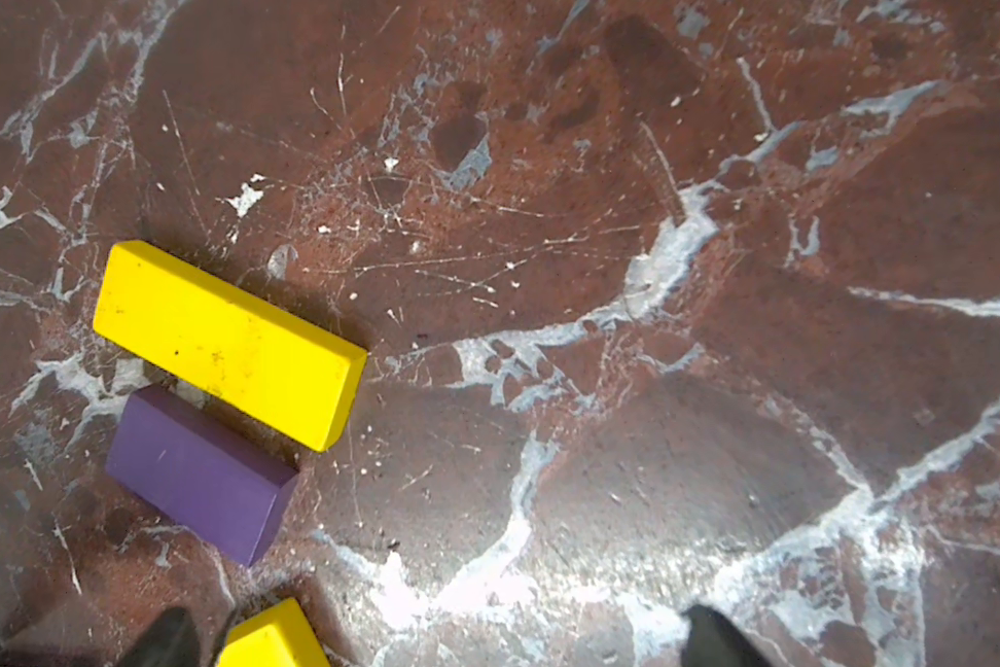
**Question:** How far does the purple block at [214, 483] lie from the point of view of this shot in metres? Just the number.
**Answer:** 0.227

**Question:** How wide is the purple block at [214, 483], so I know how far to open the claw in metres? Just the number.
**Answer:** 0.034

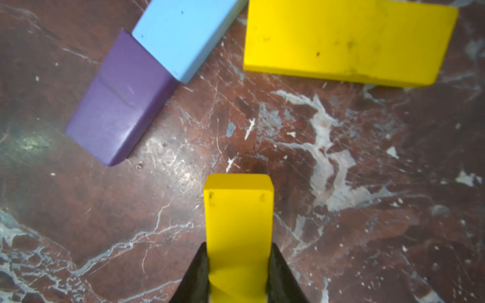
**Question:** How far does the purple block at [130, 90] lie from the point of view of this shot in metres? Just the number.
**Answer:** 0.084

